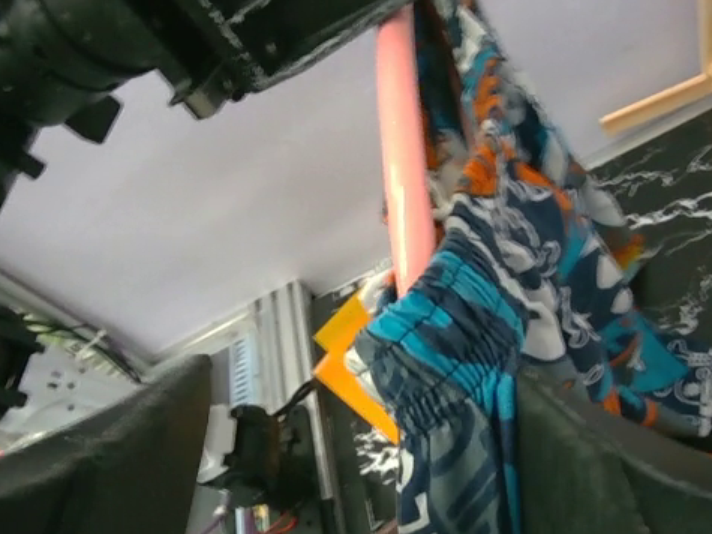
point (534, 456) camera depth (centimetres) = 11.5
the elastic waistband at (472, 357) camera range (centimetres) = 13.9
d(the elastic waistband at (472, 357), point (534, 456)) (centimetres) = 3.0
